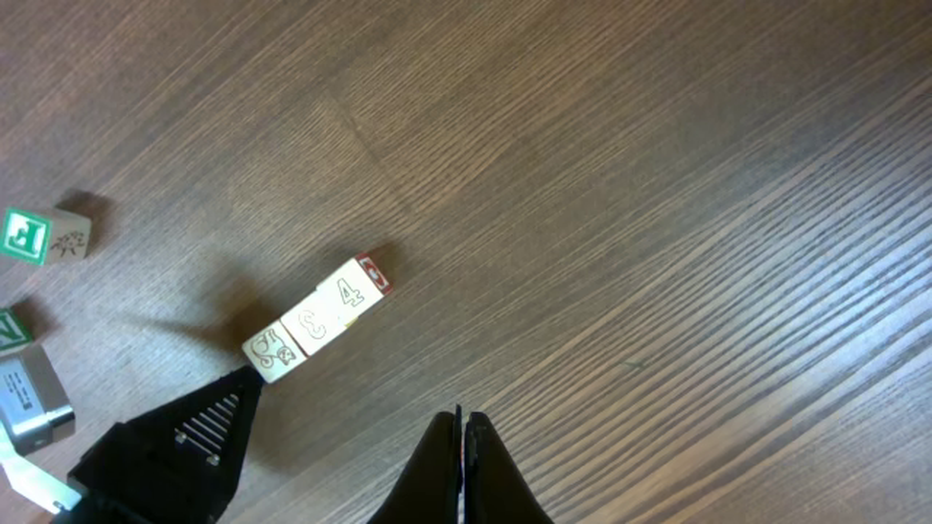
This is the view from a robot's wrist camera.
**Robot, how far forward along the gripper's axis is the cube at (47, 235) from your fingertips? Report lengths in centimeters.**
about 19.3 cm

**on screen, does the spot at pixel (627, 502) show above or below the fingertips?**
below

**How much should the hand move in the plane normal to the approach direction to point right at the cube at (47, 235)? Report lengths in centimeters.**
left by 25.5 cm, down by 3.3 cm

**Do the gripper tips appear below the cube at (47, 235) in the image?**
yes

